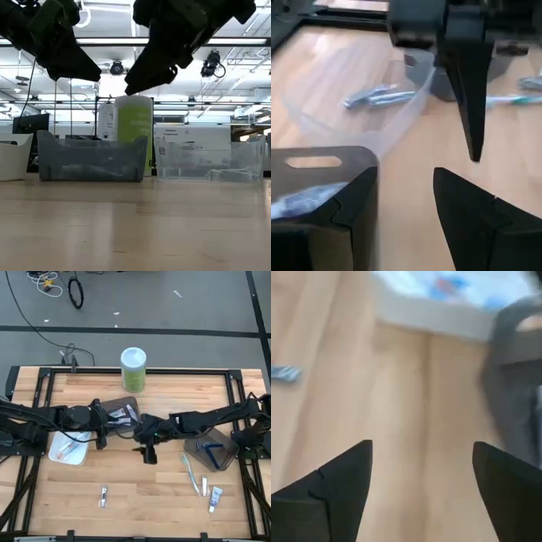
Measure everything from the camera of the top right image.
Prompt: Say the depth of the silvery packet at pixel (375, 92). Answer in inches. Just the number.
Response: 16.1

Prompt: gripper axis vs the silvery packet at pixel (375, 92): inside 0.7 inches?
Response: No.

